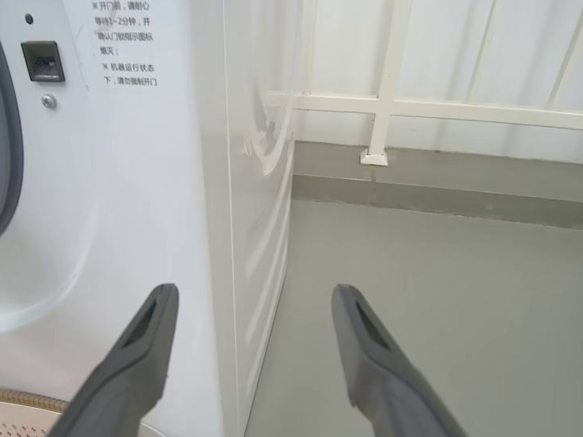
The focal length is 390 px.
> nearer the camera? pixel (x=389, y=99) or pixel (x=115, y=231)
pixel (x=115, y=231)
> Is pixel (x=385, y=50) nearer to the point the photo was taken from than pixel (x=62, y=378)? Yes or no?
No.
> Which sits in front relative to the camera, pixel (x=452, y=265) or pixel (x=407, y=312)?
pixel (x=407, y=312)
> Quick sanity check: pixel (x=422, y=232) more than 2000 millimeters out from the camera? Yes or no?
No.
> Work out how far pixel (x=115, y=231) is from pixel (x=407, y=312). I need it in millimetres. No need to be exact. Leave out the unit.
631
